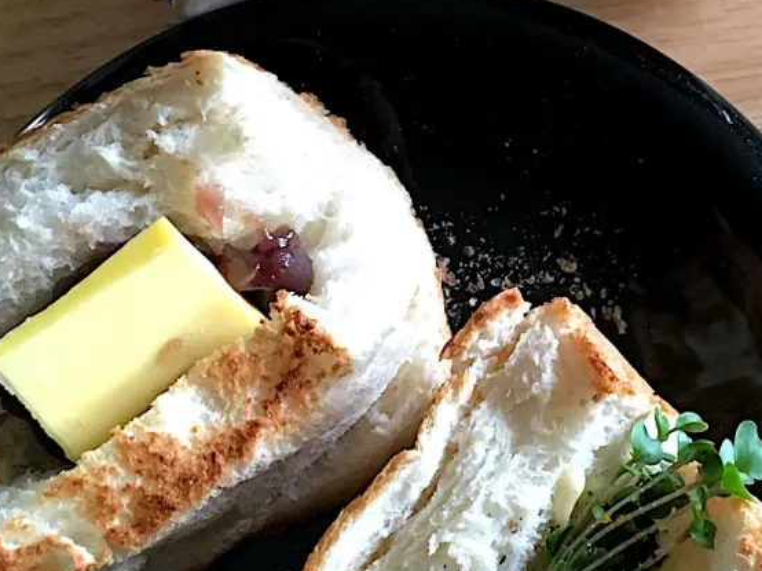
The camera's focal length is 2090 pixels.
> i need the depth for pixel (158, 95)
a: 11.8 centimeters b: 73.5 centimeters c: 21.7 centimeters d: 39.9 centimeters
d: 39.9 centimeters
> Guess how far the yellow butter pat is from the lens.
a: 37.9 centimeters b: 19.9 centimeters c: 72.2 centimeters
a: 37.9 centimeters
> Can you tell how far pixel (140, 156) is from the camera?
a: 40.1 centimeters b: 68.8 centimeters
a: 40.1 centimeters
